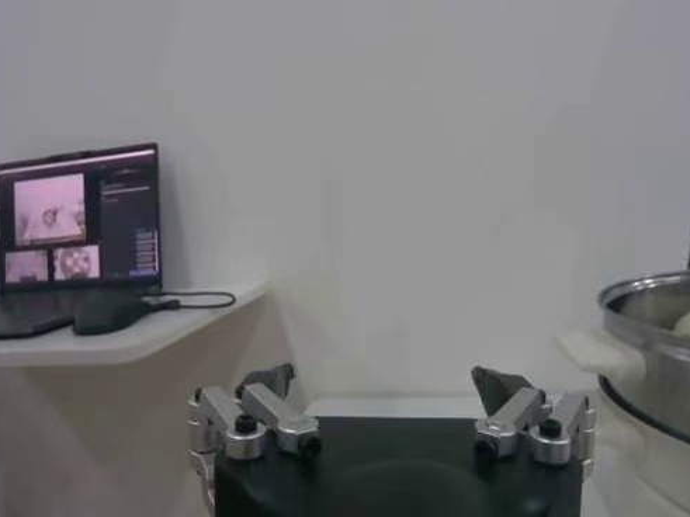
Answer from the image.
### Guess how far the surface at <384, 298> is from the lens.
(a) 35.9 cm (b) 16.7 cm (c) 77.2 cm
(c)

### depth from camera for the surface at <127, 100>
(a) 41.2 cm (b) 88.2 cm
(b)

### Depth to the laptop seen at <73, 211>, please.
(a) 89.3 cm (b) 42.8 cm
(a)

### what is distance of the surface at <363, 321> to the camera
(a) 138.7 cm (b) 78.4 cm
(b)

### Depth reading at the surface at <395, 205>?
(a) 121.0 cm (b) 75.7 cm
(b)

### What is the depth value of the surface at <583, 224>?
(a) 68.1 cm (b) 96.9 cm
(a)

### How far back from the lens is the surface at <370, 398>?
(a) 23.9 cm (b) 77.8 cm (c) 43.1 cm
(b)

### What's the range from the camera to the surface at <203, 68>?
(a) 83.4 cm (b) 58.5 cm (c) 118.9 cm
(a)

